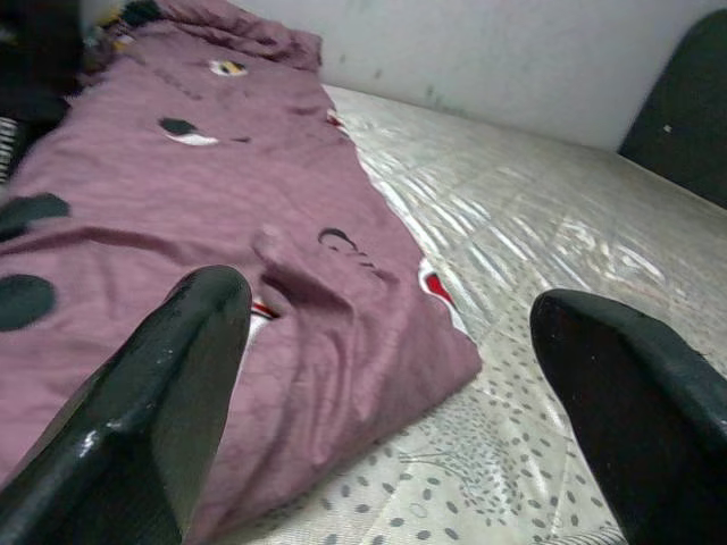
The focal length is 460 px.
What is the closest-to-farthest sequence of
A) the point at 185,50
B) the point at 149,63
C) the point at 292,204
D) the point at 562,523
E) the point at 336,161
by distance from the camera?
the point at 562,523 < the point at 292,204 < the point at 336,161 < the point at 149,63 < the point at 185,50

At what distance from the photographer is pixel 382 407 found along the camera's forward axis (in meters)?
0.284

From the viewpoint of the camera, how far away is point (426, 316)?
0.350 metres

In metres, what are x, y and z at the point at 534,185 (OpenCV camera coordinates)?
(0.382, -0.193, 1.046)

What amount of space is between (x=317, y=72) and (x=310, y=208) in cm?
86.4

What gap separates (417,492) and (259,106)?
0.784m

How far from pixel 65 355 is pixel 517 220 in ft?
2.324

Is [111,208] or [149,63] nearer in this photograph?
[111,208]

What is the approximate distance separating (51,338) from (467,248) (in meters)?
0.507

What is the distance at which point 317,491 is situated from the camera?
0.277 metres

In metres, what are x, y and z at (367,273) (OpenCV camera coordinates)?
(0.001, 0.002, 0.375)

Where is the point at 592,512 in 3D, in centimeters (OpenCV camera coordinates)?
(15.7, 16.8, 31.8)

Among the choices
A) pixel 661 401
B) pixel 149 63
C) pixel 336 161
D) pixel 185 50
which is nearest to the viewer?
pixel 661 401

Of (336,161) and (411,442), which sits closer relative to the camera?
(411,442)

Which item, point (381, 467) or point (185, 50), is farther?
point (185, 50)

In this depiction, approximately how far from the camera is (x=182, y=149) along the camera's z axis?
24.34 inches

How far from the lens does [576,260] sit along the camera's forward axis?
0.726 meters

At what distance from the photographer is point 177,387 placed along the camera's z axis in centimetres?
6.3

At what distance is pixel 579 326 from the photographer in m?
0.084

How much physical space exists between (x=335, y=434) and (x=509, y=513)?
5.43 inches

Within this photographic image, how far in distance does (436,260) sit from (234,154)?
0.319 m

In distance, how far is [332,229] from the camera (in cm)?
52.5

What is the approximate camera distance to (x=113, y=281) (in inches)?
13.82
